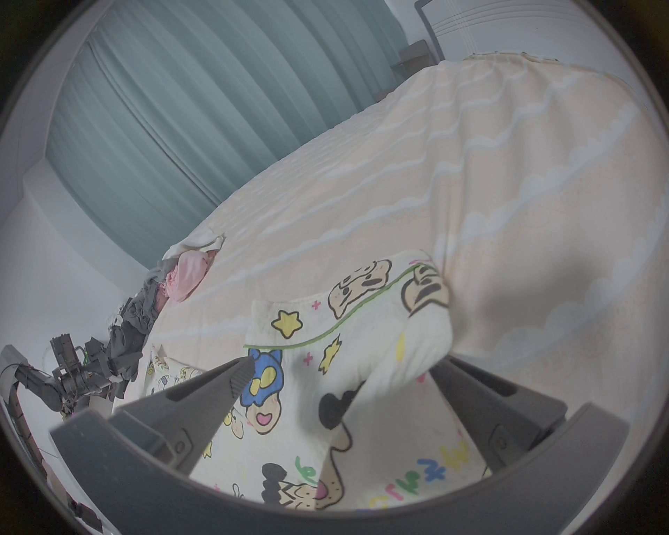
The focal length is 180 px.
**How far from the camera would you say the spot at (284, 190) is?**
39.8 centimeters.

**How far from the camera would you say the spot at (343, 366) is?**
7.6 centimeters.

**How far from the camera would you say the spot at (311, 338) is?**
10.6 centimeters.

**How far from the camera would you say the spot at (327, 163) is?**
35.2 centimeters.

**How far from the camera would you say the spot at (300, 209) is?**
26.6 centimeters.

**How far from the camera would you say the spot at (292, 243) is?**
21.6 centimeters.

